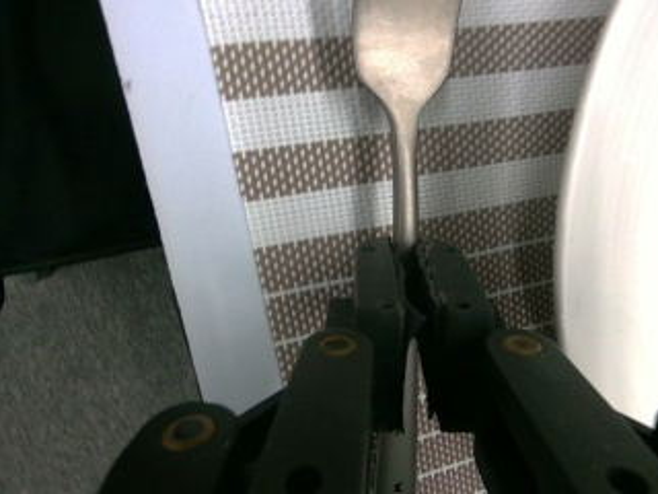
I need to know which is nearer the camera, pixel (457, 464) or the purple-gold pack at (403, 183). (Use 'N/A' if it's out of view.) N/A
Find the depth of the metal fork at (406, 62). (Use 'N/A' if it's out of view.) 7.9 centimeters
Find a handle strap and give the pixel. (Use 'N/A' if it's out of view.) N/A
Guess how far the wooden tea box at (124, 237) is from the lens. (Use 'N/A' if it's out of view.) N/A
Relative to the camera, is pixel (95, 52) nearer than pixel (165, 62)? Nope
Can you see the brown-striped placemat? Yep
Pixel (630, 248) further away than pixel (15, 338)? Nope
